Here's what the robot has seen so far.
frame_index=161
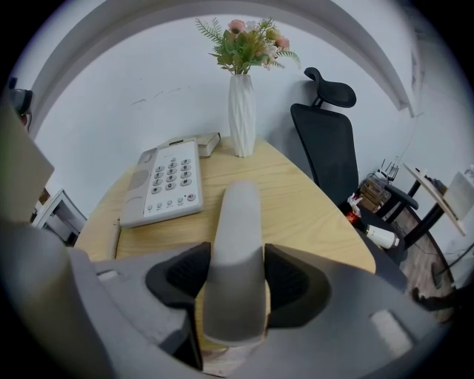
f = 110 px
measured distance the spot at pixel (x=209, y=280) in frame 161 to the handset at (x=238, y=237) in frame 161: 0.047 m
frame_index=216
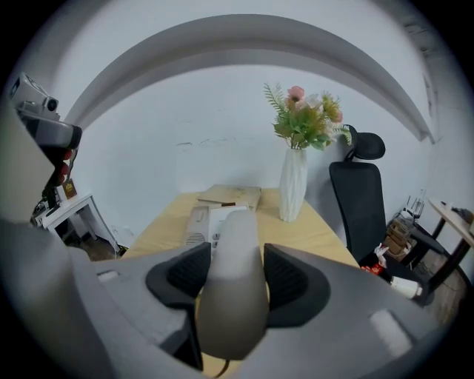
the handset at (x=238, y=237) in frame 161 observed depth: 0.105 m
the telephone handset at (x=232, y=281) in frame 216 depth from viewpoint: 0.072 m
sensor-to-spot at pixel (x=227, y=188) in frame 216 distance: 0.489 m
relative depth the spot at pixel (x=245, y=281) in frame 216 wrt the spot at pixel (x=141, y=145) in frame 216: -0.412 m
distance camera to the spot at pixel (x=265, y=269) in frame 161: 0.085 m
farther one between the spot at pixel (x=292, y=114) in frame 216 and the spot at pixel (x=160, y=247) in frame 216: The spot at pixel (x=160, y=247) in frame 216
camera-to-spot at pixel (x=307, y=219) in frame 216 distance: 0.331 m
